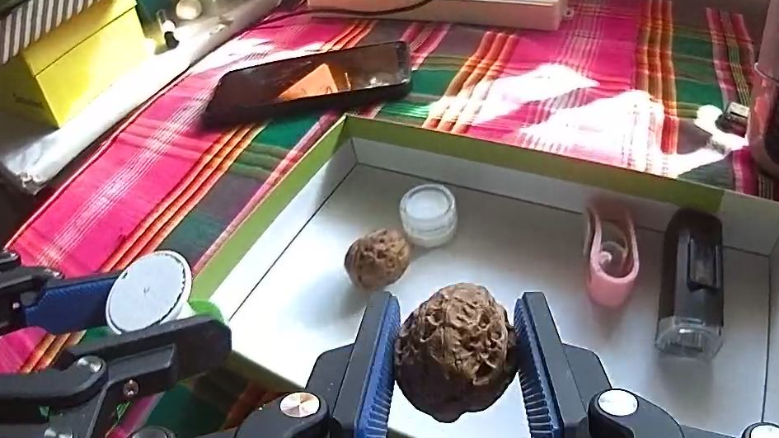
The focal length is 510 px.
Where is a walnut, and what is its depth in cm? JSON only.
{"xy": [457, 354], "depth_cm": 9.9}
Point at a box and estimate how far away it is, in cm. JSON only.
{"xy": [58, 74], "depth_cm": 37.7}
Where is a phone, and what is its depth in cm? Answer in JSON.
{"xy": [347, 78], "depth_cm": 35.9}
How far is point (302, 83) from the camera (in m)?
0.362
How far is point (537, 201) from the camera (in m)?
0.258
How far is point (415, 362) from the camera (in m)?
0.103
